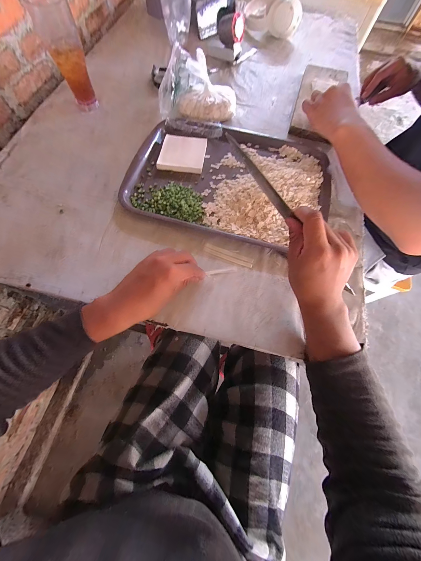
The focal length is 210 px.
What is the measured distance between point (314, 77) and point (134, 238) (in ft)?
2.269

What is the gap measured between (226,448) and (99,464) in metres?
0.246

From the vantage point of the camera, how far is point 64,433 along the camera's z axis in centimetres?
99.5

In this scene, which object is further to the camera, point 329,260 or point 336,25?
point 336,25

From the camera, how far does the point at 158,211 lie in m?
0.412

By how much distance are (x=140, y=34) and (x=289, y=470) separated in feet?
4.030

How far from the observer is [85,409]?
3.384 ft

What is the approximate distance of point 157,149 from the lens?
48.3cm

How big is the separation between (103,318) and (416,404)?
1574 millimetres

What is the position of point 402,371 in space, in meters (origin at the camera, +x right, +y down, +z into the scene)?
(1.061, 0.501, 1.134)

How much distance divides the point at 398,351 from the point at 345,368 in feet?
4.295

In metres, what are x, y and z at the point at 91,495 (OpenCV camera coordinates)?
(-0.215, 0.387, 0.370)

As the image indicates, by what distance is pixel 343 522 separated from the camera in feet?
0.797

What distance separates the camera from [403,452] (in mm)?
252

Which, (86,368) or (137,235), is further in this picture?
(86,368)

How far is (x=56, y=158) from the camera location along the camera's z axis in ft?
1.518

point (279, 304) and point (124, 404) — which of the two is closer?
point (279, 304)

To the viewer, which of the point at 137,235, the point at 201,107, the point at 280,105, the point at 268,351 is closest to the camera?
the point at 268,351

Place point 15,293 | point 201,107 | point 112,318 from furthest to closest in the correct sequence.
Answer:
point 15,293, point 201,107, point 112,318

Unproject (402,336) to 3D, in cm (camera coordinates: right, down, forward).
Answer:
(110.6, 32.4, 118.3)

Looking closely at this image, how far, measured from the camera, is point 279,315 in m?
0.350

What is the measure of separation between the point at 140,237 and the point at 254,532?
22.16 inches

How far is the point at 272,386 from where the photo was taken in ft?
1.372
